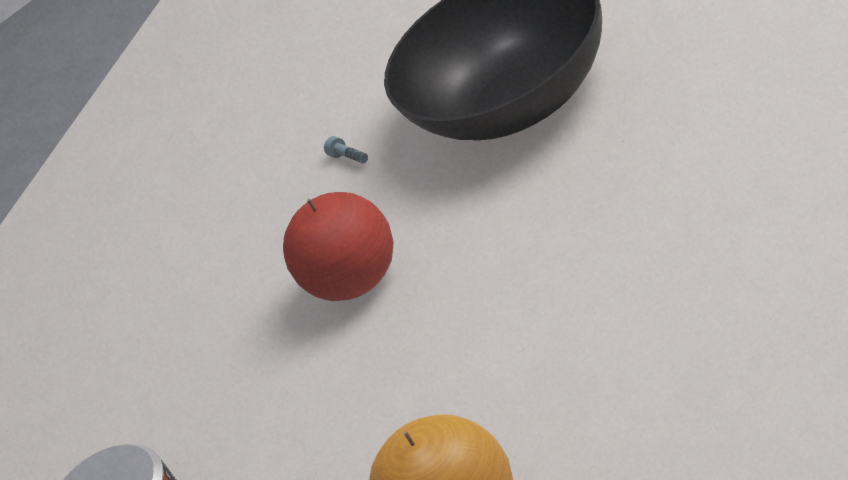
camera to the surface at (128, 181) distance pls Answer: I'd estimate 1.59 m.
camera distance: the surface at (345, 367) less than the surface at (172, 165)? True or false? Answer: true
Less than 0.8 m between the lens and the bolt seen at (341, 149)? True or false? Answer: false
